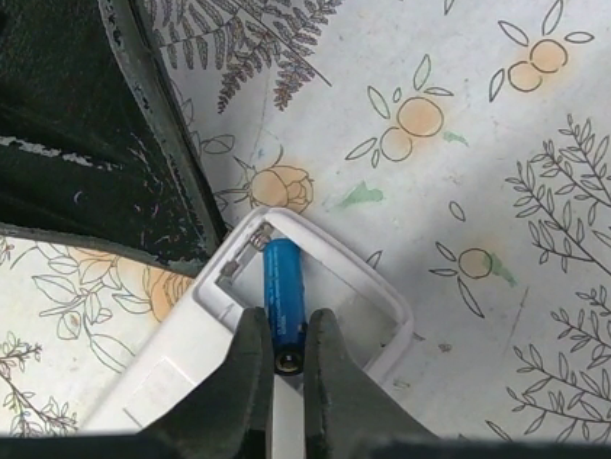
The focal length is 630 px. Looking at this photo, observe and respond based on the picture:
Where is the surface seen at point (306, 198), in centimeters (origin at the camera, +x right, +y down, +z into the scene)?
(0.0, -0.9, 18.0)

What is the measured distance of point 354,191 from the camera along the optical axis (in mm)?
176

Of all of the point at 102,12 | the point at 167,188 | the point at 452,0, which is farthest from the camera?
the point at 452,0

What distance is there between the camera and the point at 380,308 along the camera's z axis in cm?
16.5

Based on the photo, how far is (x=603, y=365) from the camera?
0.498 ft

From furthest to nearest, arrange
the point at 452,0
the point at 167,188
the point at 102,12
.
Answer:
1. the point at 452,0
2. the point at 167,188
3. the point at 102,12

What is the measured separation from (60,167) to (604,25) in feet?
0.468

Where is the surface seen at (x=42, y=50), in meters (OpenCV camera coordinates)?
(-0.055, -0.037, 0.129)

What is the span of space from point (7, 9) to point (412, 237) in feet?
0.358

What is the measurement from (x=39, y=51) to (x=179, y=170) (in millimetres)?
41

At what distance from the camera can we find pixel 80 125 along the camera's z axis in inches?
5.55

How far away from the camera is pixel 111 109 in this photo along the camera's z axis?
0.461ft

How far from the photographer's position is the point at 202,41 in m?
0.198

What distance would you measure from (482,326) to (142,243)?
9.0 centimetres

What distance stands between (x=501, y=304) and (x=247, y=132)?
8.7 centimetres

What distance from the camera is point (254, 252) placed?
0.167 m

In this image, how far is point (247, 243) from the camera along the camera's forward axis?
0.550 feet

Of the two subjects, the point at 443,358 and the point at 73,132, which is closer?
the point at 73,132

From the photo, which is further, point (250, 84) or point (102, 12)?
point (250, 84)

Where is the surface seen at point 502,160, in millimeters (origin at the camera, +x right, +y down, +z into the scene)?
(52, -18, 167)

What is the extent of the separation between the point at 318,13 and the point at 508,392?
0.120m

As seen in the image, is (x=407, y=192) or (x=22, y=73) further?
(x=407, y=192)

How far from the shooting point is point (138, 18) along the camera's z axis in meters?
0.138
